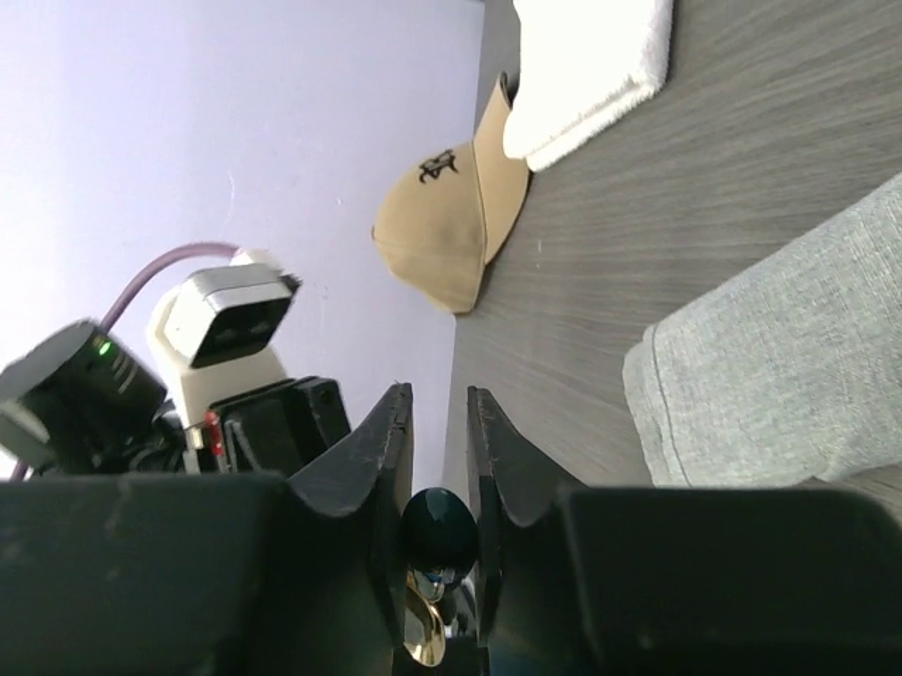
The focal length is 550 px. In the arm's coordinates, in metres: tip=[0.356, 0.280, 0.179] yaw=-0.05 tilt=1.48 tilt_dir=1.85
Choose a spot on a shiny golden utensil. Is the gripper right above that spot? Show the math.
Shiny golden utensil: at (424, 627)
Going straight down, the gripper lands at: (834, 432)
Offset right in the image ≈ -0.103 m
Offset up in the image ≈ -0.068 m
Image right, in the arm's axes = (cos(yaw), sin(yaw)) = (cos(-0.05), sin(-0.05)) = (0.999, -0.050)
Image up, in the arm's axes = (-sin(yaw), cos(yaw)) = (0.050, 0.999)
Move = offset right × image right + offset up × image up = -0.103 × (0.999, -0.050) + (-0.068) × (0.050, 0.999) = (-0.106, -0.063) m
Target = tip + move = (0.356, 0.280) + (-0.106, -0.063) = (0.250, 0.217) m
Length of the move = √((-0.106)² + (-0.063)²) = 0.123 m
Lined up (within 0.02 m)? 0.123 ≥ 0.02, so no
